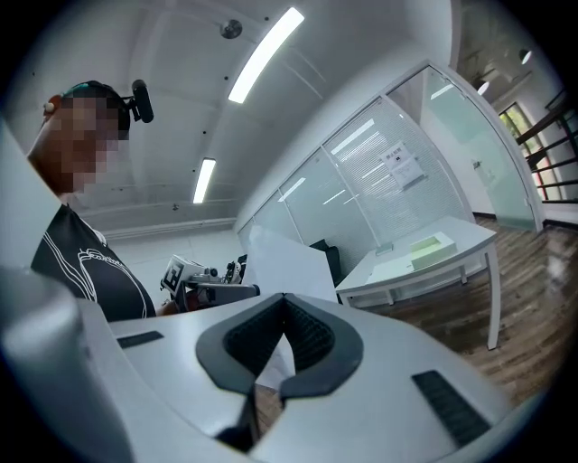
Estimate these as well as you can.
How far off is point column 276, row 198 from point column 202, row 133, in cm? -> 209.1 centimeters
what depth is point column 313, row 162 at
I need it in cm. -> 204.2 centimeters
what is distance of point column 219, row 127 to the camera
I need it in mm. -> 2114 millimeters
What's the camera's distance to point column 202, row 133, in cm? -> 219.6 centimeters
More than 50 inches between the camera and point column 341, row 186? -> Yes
